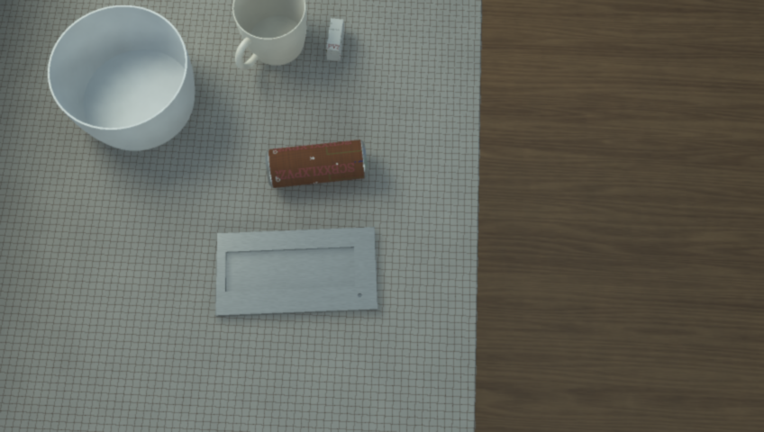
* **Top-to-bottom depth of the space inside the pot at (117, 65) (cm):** 10
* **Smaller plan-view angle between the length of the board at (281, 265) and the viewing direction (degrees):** 86
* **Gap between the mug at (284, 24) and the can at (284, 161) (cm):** 12
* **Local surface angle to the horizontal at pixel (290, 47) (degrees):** 85
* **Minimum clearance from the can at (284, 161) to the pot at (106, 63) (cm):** 12
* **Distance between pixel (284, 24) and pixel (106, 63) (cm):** 26
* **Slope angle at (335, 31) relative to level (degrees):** 0
